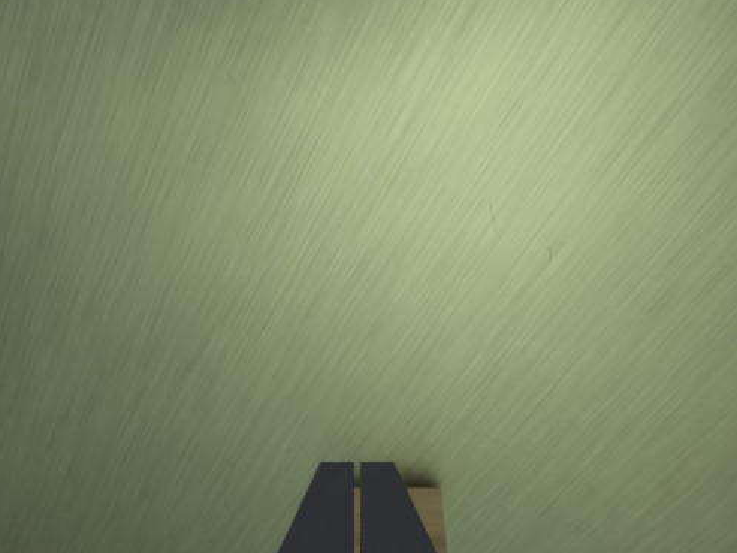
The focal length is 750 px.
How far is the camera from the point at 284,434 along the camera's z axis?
295 mm

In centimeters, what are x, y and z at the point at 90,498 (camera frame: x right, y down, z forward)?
(-11.8, 9.4, 31.7)

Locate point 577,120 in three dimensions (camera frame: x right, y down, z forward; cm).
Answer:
(6.2, -4.6, 22.1)

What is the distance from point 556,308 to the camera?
0.852 feet

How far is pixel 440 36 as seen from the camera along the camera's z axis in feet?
0.680

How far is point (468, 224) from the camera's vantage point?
9.50 inches

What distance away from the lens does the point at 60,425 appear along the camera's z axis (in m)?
0.293

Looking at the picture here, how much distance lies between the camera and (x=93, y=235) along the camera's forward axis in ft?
0.801

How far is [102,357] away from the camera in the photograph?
274mm

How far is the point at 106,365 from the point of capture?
276 mm

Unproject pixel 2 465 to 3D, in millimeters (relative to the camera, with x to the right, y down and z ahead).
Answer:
(-150, 77, 306)

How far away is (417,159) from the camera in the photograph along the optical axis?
22.8 centimetres
